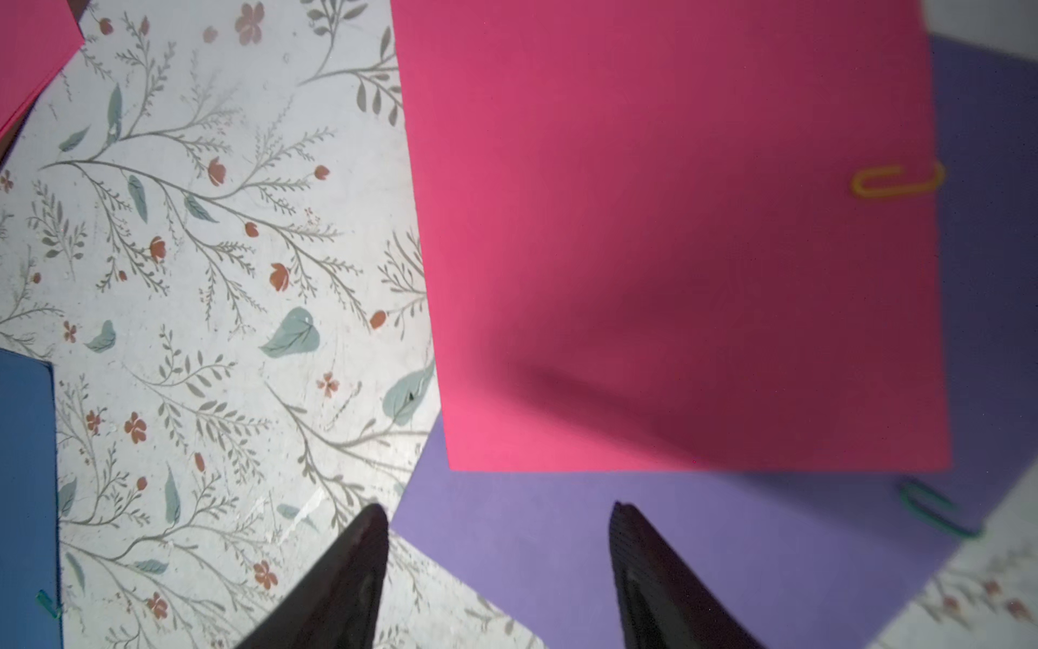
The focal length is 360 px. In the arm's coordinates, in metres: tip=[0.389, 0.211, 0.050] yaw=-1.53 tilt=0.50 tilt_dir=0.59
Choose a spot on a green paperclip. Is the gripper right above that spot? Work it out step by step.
Green paperclip: at (910, 488)
Going straight down, the gripper lands at: (534, 463)
Error right in the picture ≈ 0.107 m
Error up in the picture ≈ 0.007 m, ignoring height (the point only appears below the landing spot because of the viewpoint)
Picture right, in the arm's axes = (cos(yaw), sin(yaw)) = (cos(-1.53), sin(-1.53)) = (0.041, -0.999)
Picture up, in the arm's axes = (-sin(yaw), cos(yaw)) = (0.999, 0.041)
Move = error right * picture right + error up * picture up = 0.107 * (0.041, -0.999) + 0.007 * (0.999, 0.041) = (0.011, -0.107) m
Goal = tip + move = (0.389, 0.211) + (0.011, -0.107) = (0.400, 0.104) m
Distance to move = sqrt(0.011^2 + (-0.107)^2) = 0.108 m
Lined up (within 0.02 m)? 0.108 >= 0.02, so no
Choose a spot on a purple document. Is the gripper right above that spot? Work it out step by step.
Purple document: at (809, 550)
Going straight down, the gripper lands at: (534, 463)
Error right in the picture ≈ 0.084 m
Error up in the picture ≈ -0.015 m
Picture right, in the arm's axes = (cos(yaw), sin(yaw)) = (cos(-1.53), sin(-1.53)) = (0.041, -0.999)
Picture up, in the arm's axes = (-sin(yaw), cos(yaw)) = (0.999, 0.041)
Move = error right * picture right + error up * picture up = 0.084 * (0.041, -0.999) + (-0.015) * (0.999, 0.041) = (-0.012, -0.085) m
Goal = tip + move = (0.389, 0.211) + (-0.012, -0.085) = (0.377, 0.126) m
Distance to move = sqrt((-0.012)^2 + (-0.085)^2) = 0.086 m
Lined up (within 0.02 m)? 0.086 >= 0.02, so no
